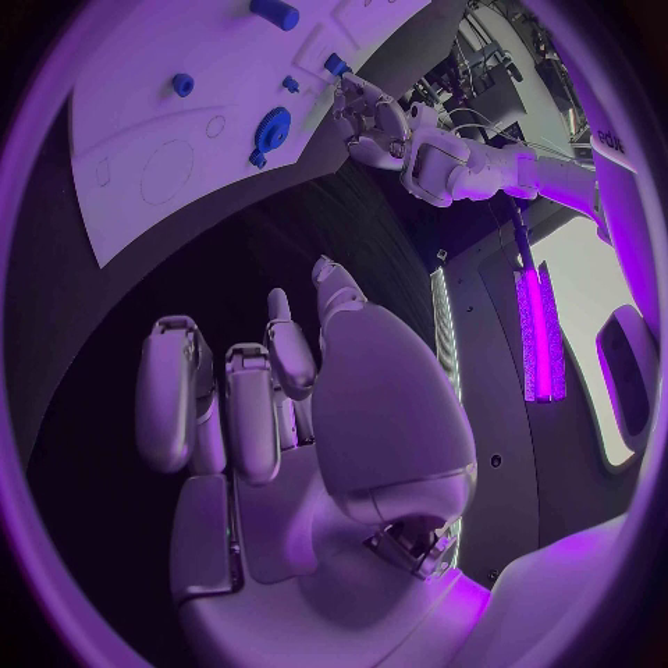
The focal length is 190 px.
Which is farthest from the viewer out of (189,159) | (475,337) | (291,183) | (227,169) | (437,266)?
(437,266)

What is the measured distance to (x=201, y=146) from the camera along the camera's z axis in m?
0.132

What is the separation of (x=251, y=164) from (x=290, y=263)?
0.368 m

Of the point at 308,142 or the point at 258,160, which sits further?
the point at 308,142

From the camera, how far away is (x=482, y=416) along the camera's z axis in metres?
1.126

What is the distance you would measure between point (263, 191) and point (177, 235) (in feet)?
0.723

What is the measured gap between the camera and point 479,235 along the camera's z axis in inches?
77.20

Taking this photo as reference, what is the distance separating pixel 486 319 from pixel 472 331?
0.180 m

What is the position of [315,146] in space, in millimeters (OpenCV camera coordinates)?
(-33, -361, 369)

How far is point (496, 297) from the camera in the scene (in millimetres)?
1465

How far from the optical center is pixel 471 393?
1291mm

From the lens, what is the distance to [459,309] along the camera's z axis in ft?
5.868

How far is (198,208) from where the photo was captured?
0.704ft

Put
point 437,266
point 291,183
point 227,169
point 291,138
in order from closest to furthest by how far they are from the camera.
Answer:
1. point 227,169
2. point 291,138
3. point 291,183
4. point 437,266

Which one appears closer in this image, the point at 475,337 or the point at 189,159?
the point at 189,159

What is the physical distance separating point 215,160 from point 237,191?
4.66 inches

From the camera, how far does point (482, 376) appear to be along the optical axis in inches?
50.14

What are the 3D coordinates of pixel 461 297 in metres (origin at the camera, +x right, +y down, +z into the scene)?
(1.533, -0.335, 1.844)

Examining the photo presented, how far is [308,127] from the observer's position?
0.883ft

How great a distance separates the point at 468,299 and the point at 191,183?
234.8cm

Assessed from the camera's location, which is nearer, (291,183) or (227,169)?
(227,169)

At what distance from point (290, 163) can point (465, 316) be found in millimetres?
2046

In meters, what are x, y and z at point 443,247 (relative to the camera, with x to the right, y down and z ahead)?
(1.561, -0.943, 2.186)
